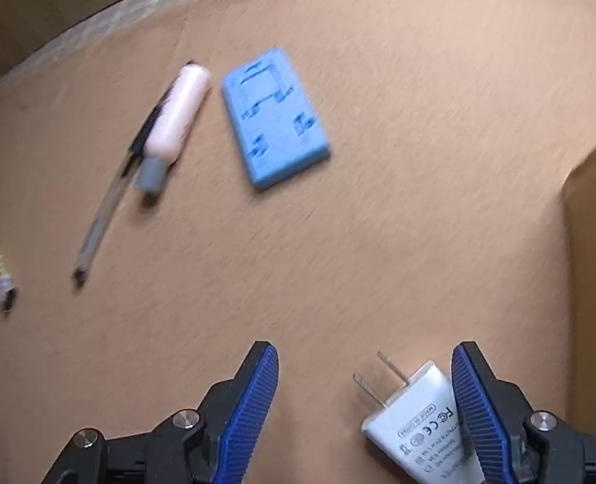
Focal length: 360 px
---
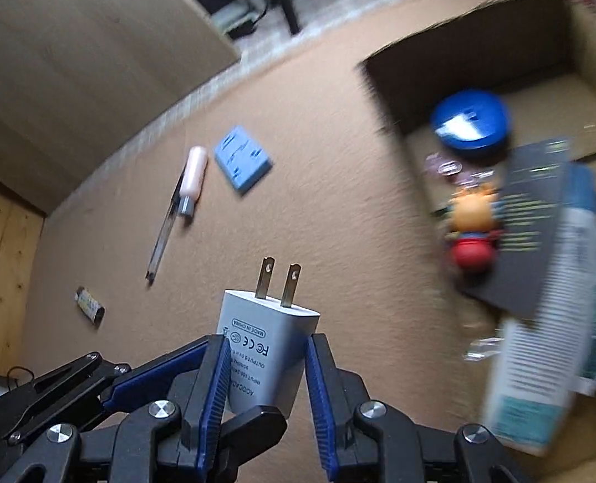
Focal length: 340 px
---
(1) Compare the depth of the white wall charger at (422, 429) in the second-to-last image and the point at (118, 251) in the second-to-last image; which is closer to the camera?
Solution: white wall charger at (422, 429) in the second-to-last image
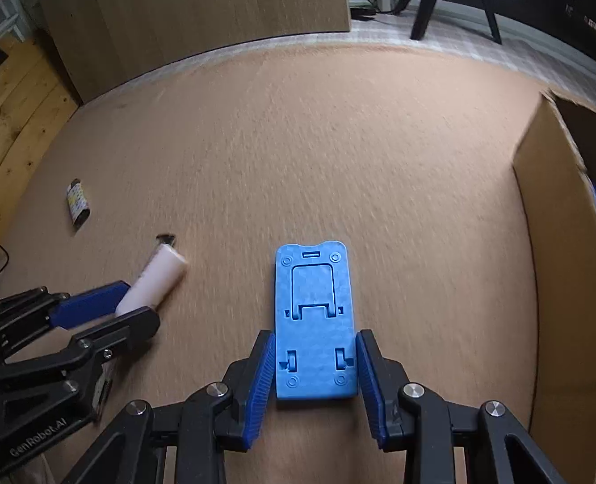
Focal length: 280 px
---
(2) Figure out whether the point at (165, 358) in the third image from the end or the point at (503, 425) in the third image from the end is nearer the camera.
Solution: point at (503, 425) in the third image from the end
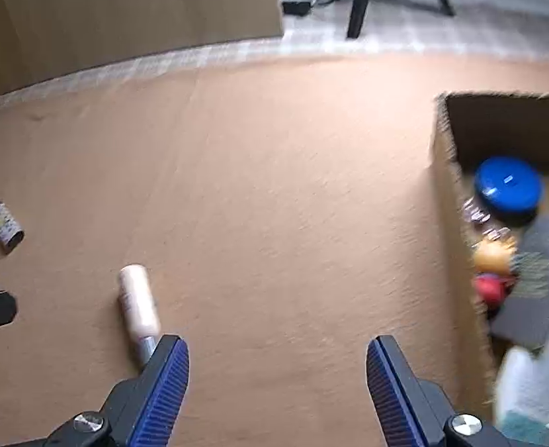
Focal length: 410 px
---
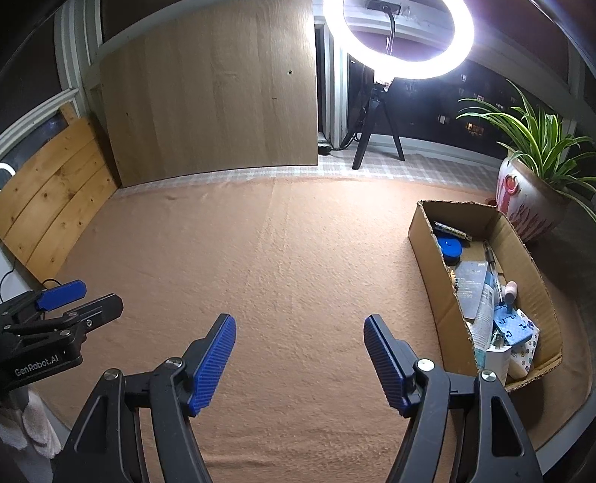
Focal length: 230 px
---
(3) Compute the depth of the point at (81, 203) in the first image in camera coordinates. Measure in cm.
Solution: 21.2
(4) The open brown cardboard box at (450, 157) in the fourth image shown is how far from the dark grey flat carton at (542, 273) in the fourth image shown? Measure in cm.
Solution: 8.9
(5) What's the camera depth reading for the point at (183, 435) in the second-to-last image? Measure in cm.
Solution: 21.3
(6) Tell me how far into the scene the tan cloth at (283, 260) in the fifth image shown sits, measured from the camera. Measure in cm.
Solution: 31.0
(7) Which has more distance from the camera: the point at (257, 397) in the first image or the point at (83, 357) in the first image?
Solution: point at (83, 357) in the first image
